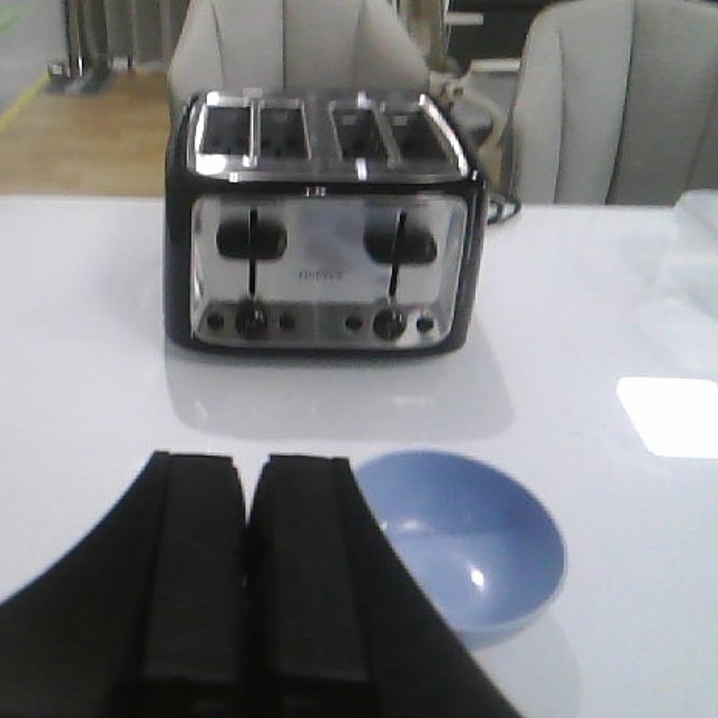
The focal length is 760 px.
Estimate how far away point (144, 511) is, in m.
0.097
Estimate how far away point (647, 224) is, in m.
0.885
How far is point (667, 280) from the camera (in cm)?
77.9
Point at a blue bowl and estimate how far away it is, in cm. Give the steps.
Position in the image: (471, 533)
Endpoints: (411, 451), (533, 616)
Size in pixels = √((533 − 411)² + (616 − 451)²) = 205 px
Physical size ≈ 12.3 cm
Distance from the camera = focal length × physical size / size in pixels = 760 × 12.3 / 205 = 45.6 cm
